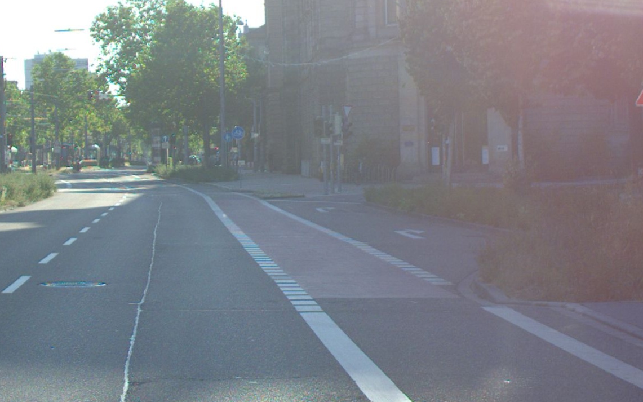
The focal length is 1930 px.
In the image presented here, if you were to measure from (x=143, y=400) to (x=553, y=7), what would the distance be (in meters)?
36.0

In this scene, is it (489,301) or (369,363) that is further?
(489,301)

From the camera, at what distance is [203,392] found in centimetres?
1244

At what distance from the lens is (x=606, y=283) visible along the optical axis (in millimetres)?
19417

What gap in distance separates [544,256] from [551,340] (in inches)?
239

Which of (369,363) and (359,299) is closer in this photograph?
(369,363)

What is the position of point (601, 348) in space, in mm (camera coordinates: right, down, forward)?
(2201, 1149, 15280)

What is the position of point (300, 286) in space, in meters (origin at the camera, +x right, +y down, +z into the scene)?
(-0.24, 0.98, 22.24)

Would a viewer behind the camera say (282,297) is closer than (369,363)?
No

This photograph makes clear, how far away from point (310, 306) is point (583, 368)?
5489 millimetres

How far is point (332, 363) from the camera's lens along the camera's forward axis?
14.1 m

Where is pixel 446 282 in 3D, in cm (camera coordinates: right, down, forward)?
(147, 96, 2285)

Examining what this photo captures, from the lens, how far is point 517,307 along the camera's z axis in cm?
1895

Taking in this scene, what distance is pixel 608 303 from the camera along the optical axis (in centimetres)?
1905

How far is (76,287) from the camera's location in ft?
70.6

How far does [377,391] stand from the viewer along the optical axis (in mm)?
12504

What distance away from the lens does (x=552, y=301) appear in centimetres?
1937

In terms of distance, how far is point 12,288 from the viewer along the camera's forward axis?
21.3 metres

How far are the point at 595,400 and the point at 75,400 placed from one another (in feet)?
10.6

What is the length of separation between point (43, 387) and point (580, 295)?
8.40 metres

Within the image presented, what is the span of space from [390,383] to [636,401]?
67.1 inches
